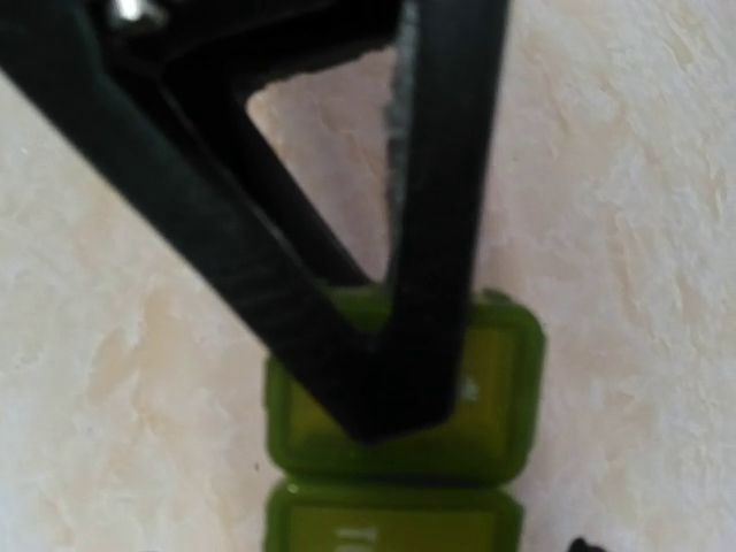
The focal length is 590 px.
Question: Need the closer of the spot at pixel (671, 61) and the spot at pixel (262, 313) to the camera.
Answer: The spot at pixel (262, 313).

Question: Depth of the spot at pixel (119, 323) minus depth of the spot at pixel (391, 491)? Round it.
Answer: 13 cm.

Question: Where along the depth axis is the spot at pixel (372, 513), counting from the camera? Round it.
Answer: 9 cm.

